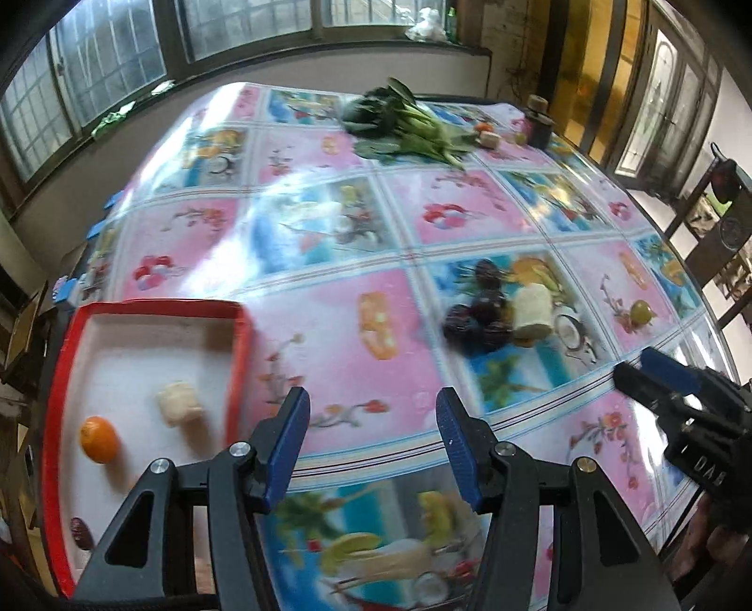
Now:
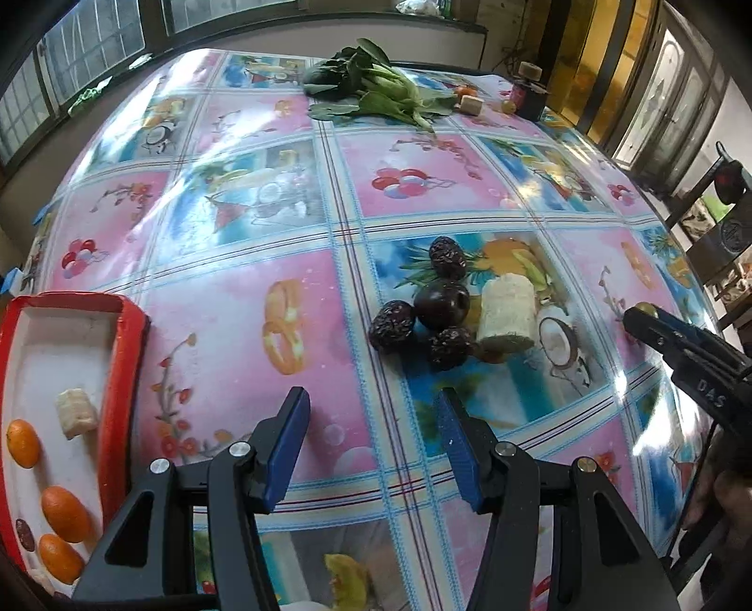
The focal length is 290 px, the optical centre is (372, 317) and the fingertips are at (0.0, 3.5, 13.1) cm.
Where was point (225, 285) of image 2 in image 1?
[320, 296]
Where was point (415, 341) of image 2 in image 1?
[472, 332]
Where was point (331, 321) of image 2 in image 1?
[411, 321]
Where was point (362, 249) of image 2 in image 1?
[425, 269]
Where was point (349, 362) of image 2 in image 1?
[428, 349]
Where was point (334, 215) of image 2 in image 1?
[399, 243]
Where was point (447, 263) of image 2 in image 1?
[489, 278]
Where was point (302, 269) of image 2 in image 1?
[383, 284]
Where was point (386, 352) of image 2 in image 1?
[454, 340]
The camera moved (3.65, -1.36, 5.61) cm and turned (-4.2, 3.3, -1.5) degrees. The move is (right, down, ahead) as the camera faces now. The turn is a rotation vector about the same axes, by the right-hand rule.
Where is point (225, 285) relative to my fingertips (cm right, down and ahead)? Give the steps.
Match in image 1: (320, 296)
Lens distortion: too large to triangulate
Depth ≈ 15.4 cm
Right of the camera ≈ -8.6 cm
Down from the camera ≈ -1.9 cm
From the fingertips = (right, down, depth) - fingertips = (-8.6, -1.9, 15.4) - (0.0, 3.5, 13.1) = (-8.6, -5.4, 2.3) cm
Between the fingers? no
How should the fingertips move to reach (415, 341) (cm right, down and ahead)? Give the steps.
Match in image 1: (472, 332)
Lens distortion: too large to triangulate
Depth ≈ 14.3 cm
Right of the camera = (x - centre x) * depth / focal length = (415 - 372) * 14.3 / 290 = 2.1 cm
Down from the camera = (y - centre y) * depth / focal length = (341 - 317) * 14.3 / 290 = 1.2 cm
From the fingertips = (right, down, depth) - fingertips = (2.1, 1.2, 14.3) - (0.0, 3.5, 13.1) = (2.1, -2.3, 1.2) cm
Between the fingers? no
